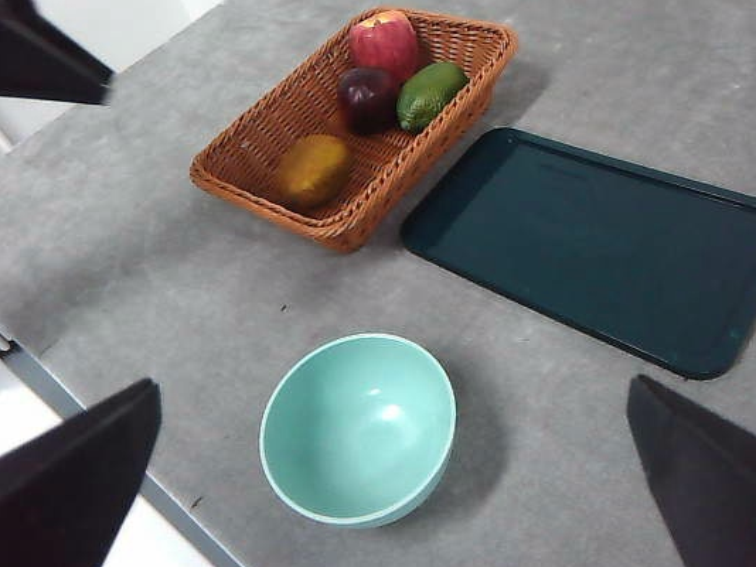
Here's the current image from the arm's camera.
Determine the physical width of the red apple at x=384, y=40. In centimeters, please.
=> Roughly 6.6 cm
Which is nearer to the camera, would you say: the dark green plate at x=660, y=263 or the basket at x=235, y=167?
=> The dark green plate
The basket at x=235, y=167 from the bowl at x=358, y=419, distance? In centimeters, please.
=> Roughly 28.1 cm
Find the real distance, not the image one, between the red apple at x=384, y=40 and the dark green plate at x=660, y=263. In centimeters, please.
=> Roughly 32.8 cm
